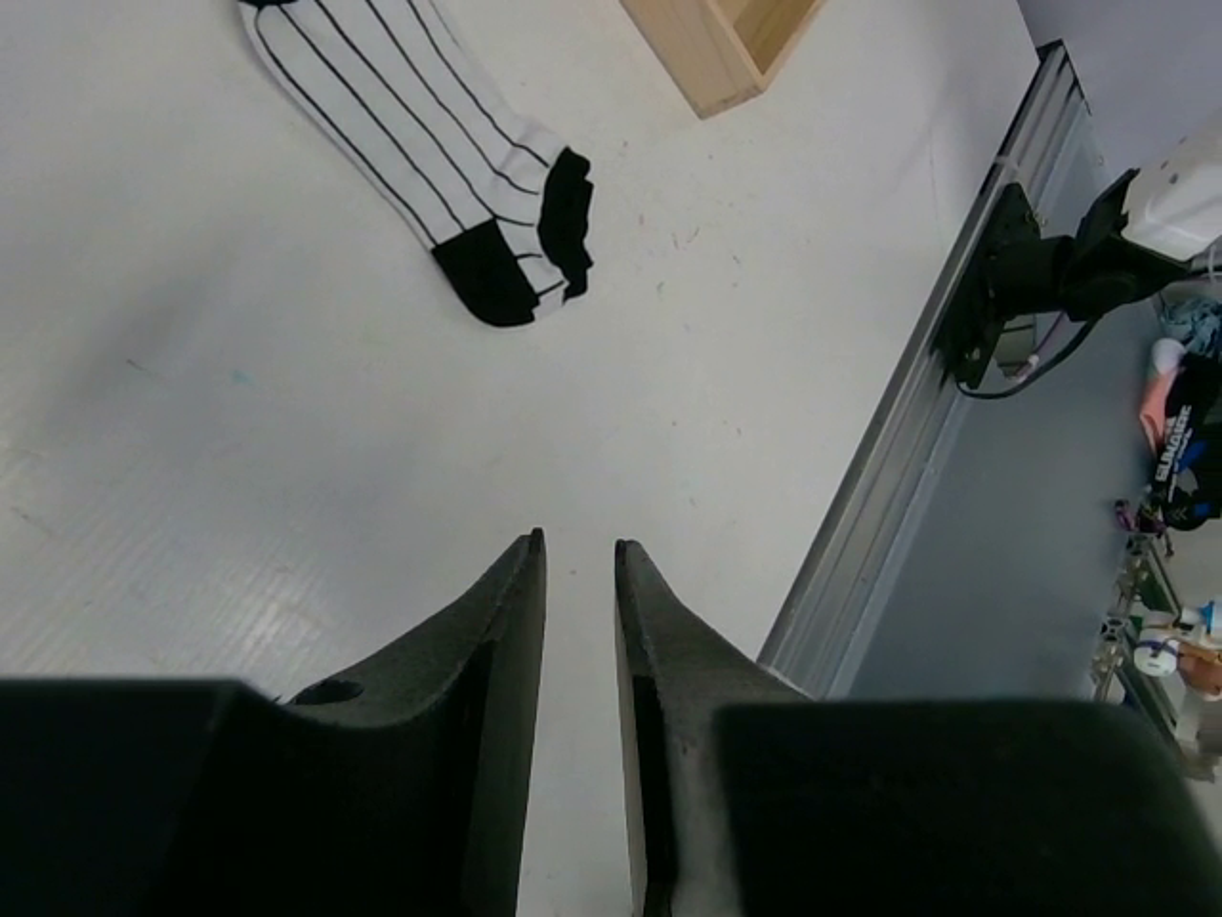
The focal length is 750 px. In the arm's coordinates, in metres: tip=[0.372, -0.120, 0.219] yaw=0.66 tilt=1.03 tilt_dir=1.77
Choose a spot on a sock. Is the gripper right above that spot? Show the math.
Sock: at (489, 190)
Spot straight below the gripper: (306, 499)
Gap right in the picture ≈ 0.078 m
Gap up in the picture ≈ 0.147 m
Picture right, in the arm's axes = (cos(yaw), sin(yaw)) = (cos(0.66), sin(0.66)) = (0.790, 0.613)
Picture up, in the arm's axes = (-sin(yaw), cos(yaw)) = (-0.613, 0.790)
Move = gap right · picture right + gap up · picture up = 0.078 · (0.790, 0.613) + 0.147 · (-0.613, 0.790) = (-0.028, 0.164) m
New position = tip + move = (0.372, -0.120) + (-0.028, 0.164) = (0.344, 0.044) m
Distance to move = √((-0.028)² + 0.164²) = 0.166 m
Lined up (within 0.02 m)? 0.166 ≥ 0.02, so no
